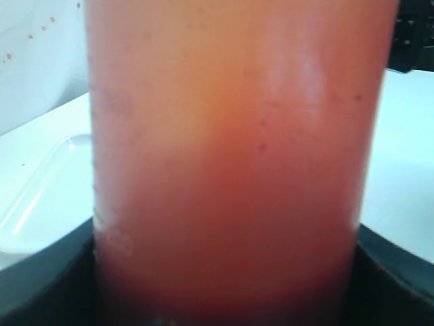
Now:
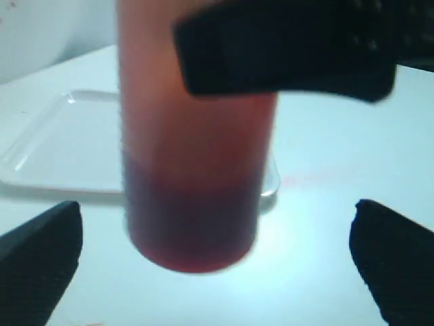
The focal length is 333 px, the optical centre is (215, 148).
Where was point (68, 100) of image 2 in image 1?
[69, 146]
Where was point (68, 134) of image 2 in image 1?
[68, 185]
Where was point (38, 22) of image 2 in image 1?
[34, 68]
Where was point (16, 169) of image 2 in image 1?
[15, 232]
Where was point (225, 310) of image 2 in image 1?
out of view
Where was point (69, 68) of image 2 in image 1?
[68, 111]
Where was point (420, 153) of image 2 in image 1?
out of view
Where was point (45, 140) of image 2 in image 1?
[45, 194]
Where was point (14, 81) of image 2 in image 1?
[13, 130]
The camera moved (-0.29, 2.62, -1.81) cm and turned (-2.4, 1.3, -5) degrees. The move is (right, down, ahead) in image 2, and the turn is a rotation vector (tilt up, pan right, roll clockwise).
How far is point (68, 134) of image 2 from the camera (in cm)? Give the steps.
In image 1: (68, 185)
Lens distortion: small
Corrected for the turn = (68, 185) rotated by (2.4, -1.3, 5) degrees = (57, 158)
Parallax in y = 158 - 134 = 24 px
Pixels from centre = 158 - 148 = 10 px
Depth = (focal length * move down - pixels from centre * move ahead) / parallax = (333 * 2.62 - 10 * (-1.81)) / 24 = (872.46 - (-18.1)) / 24 = 890.56 / 24 = 37.1 cm
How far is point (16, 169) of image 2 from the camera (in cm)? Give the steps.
In image 1: (15, 232)
Lens distortion: small
Corrected for the turn = (15, 232) rotated by (2.4, -1.3, 5) degrees = (0, 200)
Parallax in y = 200 - 169 = 31 px
Pixels from centre = 200 - 148 = 52 px
Depth = (focal length * move down - pixels from centre * move ahead) / parallax = (333 * 2.62 - 52 * (-1.81)) / 31 = (872.46 - (-94.12)) / 31 = 966.58 / 31 = 31.2 cm
